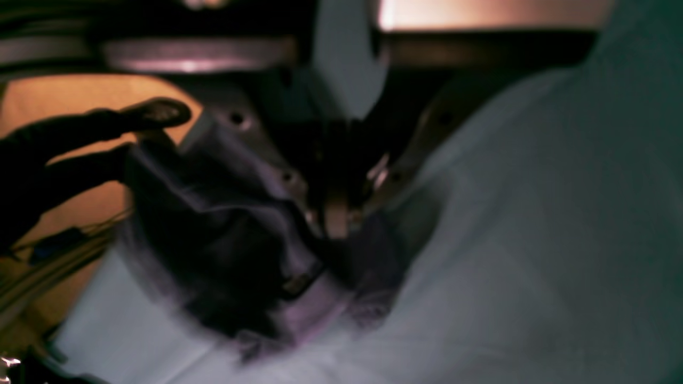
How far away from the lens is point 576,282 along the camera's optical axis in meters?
0.246

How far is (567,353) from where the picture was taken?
0.270 metres

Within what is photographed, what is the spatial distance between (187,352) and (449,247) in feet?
1.140

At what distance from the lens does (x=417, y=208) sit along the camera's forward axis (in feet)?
0.821

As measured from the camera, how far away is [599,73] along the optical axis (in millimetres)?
192

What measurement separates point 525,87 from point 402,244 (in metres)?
0.158

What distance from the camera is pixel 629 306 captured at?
0.244 meters

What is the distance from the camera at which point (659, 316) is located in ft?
0.796

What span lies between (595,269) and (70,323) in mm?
641

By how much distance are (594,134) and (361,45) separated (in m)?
0.180

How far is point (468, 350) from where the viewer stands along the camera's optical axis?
11.41 inches

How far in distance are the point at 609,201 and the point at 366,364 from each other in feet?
0.906

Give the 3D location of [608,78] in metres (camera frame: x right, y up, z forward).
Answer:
(0.180, 0.076, 0.192)

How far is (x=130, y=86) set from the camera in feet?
3.855

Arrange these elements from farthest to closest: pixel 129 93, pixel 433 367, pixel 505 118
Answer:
pixel 129 93 → pixel 433 367 → pixel 505 118

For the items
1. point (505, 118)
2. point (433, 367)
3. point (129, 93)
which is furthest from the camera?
point (129, 93)

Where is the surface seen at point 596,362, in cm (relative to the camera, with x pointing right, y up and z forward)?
(24.2, -16.2, 26.7)

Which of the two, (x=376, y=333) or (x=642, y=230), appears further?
(x=376, y=333)

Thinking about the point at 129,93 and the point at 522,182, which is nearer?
the point at 522,182

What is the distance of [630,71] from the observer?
18.8 centimetres

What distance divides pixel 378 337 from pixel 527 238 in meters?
0.180

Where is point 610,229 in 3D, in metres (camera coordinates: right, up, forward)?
(0.211, -0.030, 0.226)
